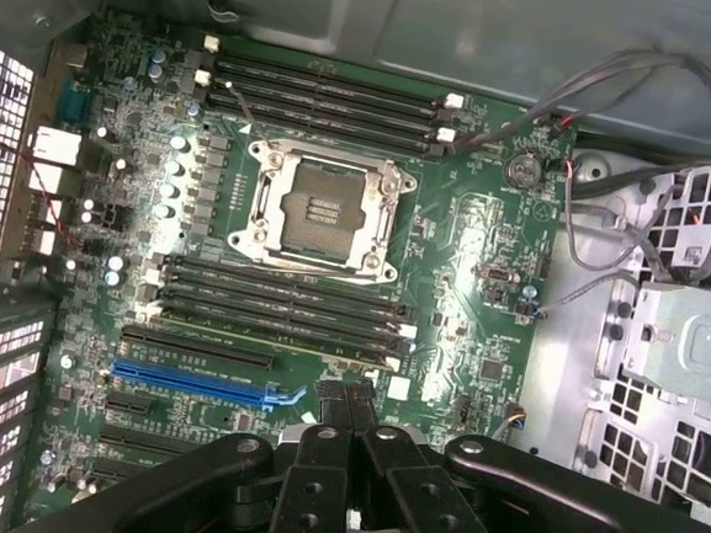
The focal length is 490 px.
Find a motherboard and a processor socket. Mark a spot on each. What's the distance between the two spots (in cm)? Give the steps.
Motherboard: at (280, 219), depth ≈ 28.6 cm
Processor socket: at (323, 209), depth ≈ 29.0 cm
Offset in the image plane ≈ 2.6 cm
Depth offset = 29.0 - 28.6 = 0.4 cm
Straight-line distance = sqrt(offset in the image plane^2 + depth offset^2) = sqrt(2.6^2 + 0.4^2) = 2.6 cm
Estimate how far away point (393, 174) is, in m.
0.290
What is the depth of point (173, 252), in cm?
28.8
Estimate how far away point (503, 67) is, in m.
0.259
